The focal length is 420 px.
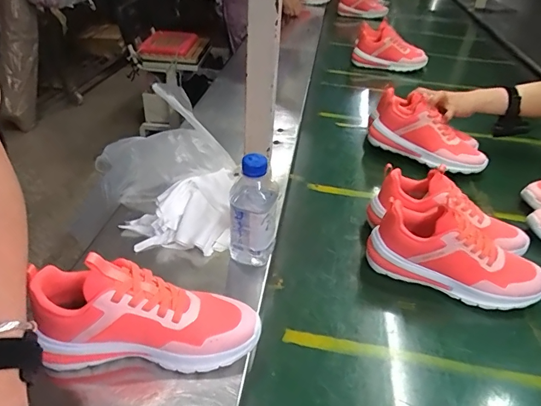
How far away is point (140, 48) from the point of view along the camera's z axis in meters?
1.941

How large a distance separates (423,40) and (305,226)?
1.499 m

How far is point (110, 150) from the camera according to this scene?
820 millimetres

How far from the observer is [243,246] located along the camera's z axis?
57.3 cm

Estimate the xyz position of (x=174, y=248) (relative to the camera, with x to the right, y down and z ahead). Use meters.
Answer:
(-0.140, 0.067, 0.609)

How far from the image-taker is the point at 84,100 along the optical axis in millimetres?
2520

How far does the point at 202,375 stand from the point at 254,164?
249mm

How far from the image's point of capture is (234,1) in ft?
5.431

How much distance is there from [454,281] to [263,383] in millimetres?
306

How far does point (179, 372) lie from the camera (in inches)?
17.76

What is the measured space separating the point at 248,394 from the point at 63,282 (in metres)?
0.237

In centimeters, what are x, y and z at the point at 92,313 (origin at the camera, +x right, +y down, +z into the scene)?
(-17.5, 10.9, 41.0)

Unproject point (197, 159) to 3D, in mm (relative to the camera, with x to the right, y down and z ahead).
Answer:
(-118, -70, 671)

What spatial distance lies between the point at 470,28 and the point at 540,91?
1.125 meters

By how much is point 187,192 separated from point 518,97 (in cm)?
71.3

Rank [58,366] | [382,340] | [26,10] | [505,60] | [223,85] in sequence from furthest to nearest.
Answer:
[26,10] → [505,60] → [223,85] → [382,340] → [58,366]

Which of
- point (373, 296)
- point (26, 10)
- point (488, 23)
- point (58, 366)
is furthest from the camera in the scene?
point (26, 10)

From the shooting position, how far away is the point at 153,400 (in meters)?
0.429

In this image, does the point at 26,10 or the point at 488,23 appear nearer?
the point at 488,23

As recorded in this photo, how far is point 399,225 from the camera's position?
59.0 centimetres

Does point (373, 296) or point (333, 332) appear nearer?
point (333, 332)

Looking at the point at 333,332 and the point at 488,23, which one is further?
the point at 488,23

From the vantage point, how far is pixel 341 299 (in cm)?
59.7
